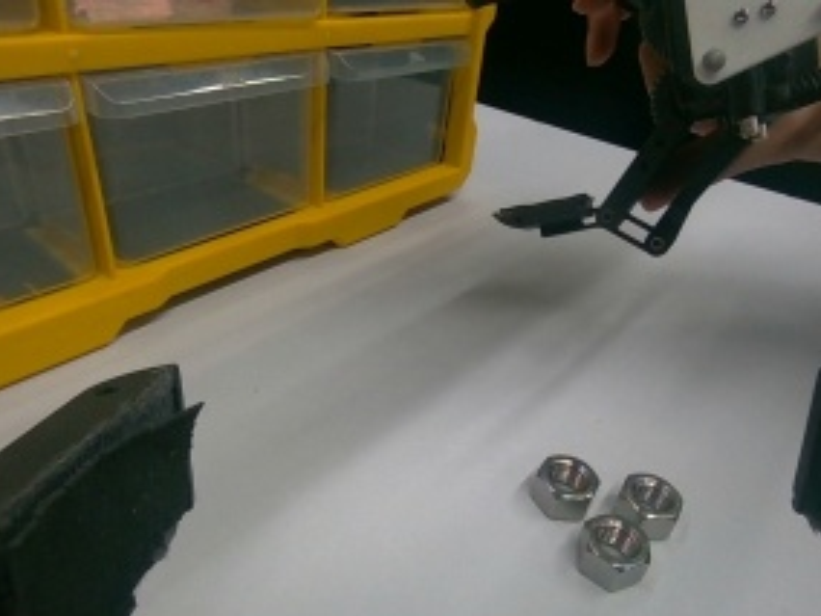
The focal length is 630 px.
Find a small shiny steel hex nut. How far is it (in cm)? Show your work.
Pixel: (646, 504)
Edge pixels: (622, 492), (676, 519)
Size in pixels = √((676 - 622)² + (519 - 492)²) = 60 px
Real size ≈ 2.0 cm
Depth = focal length × real size / size in pixels = 630 × 2.0 / 60 = 21.0 cm
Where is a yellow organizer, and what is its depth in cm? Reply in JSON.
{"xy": [41, 59], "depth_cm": 20.8}
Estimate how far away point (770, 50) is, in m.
0.185
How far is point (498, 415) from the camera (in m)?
0.266
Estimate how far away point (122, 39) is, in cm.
22.6
